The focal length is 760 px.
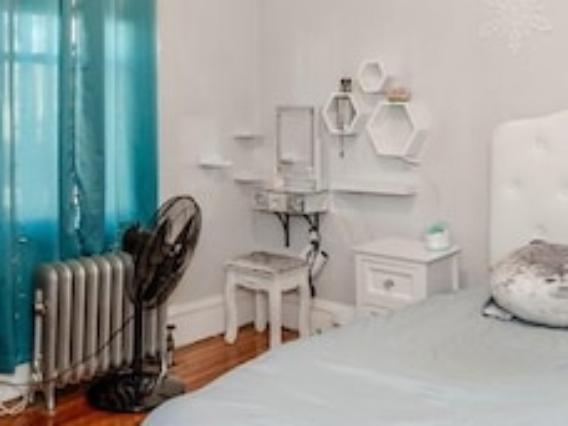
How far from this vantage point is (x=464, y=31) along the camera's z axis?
360 centimetres

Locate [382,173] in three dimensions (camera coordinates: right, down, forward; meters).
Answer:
(0.52, -0.22, 4.02)

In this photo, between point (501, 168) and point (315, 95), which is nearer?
point (501, 168)

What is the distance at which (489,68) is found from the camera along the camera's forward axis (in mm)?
3531

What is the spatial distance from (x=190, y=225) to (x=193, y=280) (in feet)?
3.22

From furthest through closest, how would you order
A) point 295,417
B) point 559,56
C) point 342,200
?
1. point 342,200
2. point 559,56
3. point 295,417

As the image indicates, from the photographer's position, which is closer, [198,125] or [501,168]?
[501,168]

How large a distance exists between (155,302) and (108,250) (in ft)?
1.33

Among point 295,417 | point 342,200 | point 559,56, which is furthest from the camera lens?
point 342,200

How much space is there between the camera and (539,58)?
3358 mm

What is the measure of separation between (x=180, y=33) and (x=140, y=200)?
3.18ft

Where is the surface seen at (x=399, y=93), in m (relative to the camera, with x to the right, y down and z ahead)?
(0.59, -0.62, 3.82)

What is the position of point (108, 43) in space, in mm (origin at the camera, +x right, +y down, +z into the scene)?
(-862, -839, 3672)

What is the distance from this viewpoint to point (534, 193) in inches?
129

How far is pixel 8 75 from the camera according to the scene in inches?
129

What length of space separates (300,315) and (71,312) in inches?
54.5

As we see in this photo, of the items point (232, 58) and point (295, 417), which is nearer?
point (295, 417)

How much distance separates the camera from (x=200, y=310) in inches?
173

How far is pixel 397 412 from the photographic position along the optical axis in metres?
1.95

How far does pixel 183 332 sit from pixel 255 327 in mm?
500

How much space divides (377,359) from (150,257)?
1456mm

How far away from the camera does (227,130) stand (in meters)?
4.45

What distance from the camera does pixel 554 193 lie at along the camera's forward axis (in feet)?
10.6
